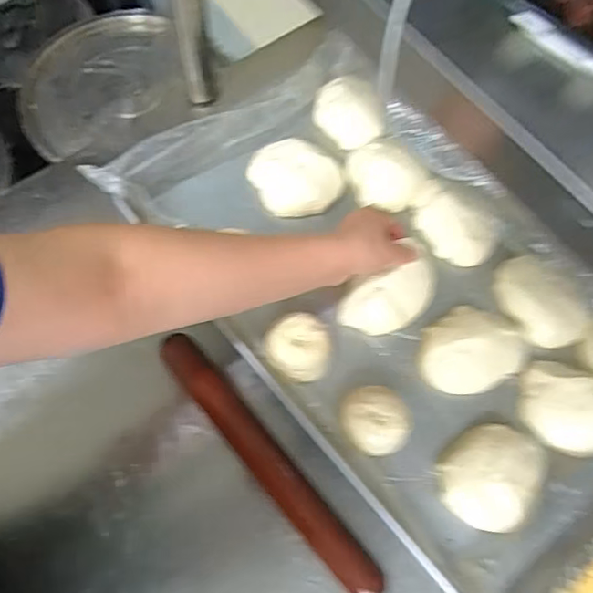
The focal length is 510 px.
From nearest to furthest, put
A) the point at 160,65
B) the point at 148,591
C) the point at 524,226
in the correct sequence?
the point at 148,591
the point at 524,226
the point at 160,65

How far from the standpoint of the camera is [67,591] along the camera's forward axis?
44.3cm

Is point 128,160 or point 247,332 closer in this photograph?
point 247,332

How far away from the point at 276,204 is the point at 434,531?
407 mm

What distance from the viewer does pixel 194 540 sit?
47.2 cm

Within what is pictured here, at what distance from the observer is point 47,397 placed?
528 mm

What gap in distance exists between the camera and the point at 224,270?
15.52 inches

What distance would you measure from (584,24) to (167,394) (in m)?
0.446

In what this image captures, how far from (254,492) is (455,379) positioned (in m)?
0.242

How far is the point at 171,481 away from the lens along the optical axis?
19.57 inches

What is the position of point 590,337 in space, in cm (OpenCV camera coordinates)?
(31.9, 5.1, 55.4)

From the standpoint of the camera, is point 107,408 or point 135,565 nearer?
point 135,565

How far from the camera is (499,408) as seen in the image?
0.533m

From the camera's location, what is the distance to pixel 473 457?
49.0 cm

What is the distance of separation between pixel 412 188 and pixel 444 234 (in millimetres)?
68

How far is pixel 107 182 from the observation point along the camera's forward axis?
22.62 inches

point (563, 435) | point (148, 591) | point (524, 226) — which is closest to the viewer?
point (148, 591)

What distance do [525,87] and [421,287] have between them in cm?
25.1

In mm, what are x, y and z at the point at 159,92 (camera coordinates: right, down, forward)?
(-311, -439, 1226)

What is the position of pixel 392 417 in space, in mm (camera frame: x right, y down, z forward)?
(92, 121, 474)

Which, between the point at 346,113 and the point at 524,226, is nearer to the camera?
the point at 524,226

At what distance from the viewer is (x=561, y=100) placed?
0.345 metres

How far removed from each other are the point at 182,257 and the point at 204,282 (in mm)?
24
